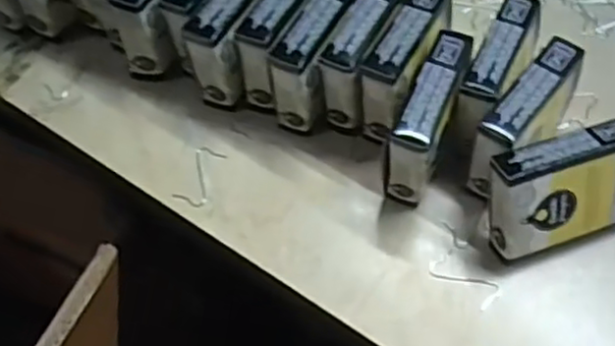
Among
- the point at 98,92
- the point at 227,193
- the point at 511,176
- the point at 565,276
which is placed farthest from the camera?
the point at 98,92

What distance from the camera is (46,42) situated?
436mm

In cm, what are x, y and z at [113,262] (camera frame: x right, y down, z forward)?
(-10.8, 5.1, 40.7)

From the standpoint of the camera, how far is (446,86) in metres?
0.332

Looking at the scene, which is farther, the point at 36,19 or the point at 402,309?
the point at 36,19

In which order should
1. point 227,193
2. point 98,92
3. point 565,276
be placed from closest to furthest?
point 565,276, point 227,193, point 98,92

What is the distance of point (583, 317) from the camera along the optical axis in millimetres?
323

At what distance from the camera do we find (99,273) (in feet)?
1.319

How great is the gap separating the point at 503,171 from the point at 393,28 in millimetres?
95

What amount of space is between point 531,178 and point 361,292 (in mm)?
98

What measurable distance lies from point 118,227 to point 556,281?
0.796ft

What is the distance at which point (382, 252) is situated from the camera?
13.71 inches

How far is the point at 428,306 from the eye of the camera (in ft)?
1.084

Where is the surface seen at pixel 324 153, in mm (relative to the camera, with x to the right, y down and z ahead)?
(10, -10, 383)

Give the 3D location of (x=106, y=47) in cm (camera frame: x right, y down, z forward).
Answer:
(-11.6, -7.3, 42.8)

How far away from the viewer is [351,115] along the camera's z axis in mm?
373

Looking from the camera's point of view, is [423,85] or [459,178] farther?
[459,178]

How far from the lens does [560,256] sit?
1.116 feet

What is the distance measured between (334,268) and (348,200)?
1.59 inches

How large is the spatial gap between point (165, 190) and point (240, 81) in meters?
0.071

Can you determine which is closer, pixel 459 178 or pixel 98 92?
pixel 459 178

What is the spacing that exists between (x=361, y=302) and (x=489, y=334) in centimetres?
6.3

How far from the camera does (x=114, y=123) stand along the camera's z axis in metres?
0.401
